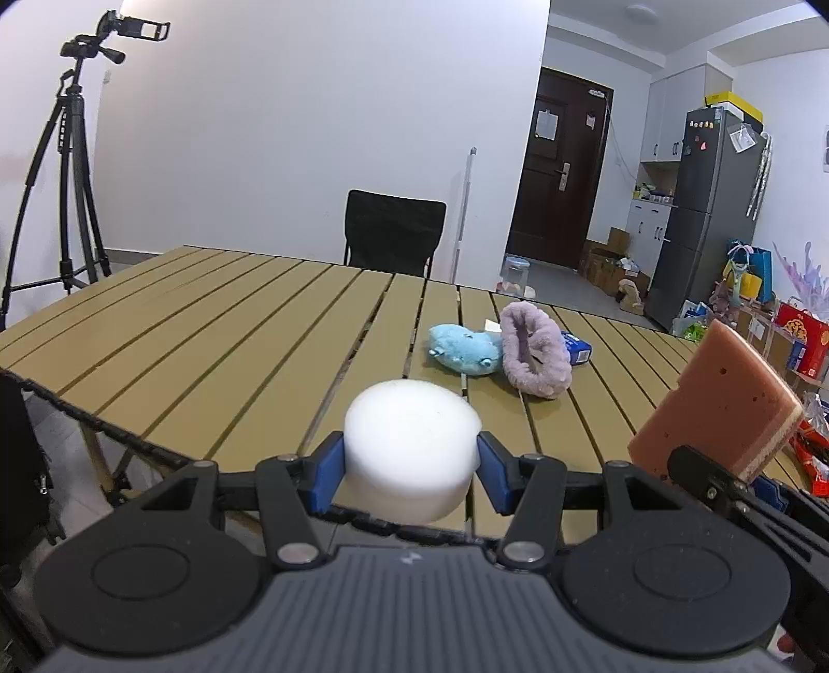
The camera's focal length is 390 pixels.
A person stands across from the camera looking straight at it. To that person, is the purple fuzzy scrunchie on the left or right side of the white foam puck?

left

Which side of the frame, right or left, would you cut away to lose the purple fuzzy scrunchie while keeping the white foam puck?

right

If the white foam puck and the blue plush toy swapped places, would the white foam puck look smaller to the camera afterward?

yes

